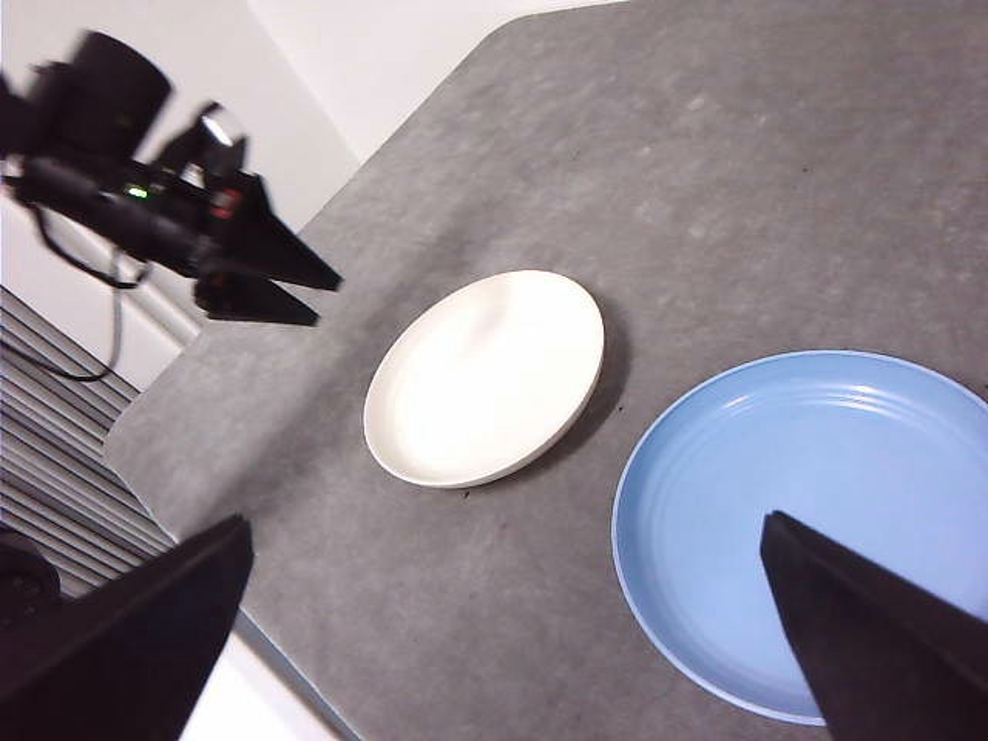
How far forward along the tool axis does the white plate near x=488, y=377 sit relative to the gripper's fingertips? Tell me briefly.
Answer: About 0.396 m.
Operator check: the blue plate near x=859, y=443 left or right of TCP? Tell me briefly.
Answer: Easy: right.
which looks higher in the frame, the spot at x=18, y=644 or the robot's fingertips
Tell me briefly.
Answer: In the frame, the robot's fingertips appear higher than the spot at x=18, y=644.
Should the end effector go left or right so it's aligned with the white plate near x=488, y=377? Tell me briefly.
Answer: Going by the photo, left.
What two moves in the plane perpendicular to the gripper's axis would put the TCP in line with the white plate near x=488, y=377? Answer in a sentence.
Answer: Move 0.014 m left and 0.130 m down.
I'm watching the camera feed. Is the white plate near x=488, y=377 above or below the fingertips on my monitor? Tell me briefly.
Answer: The white plate near x=488, y=377 appears above the fingertips in the image.
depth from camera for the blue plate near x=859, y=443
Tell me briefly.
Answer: Maybe 0.374 m.
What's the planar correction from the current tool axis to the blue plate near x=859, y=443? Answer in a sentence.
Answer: Move the gripper 0.188 m right and 0.101 m down.
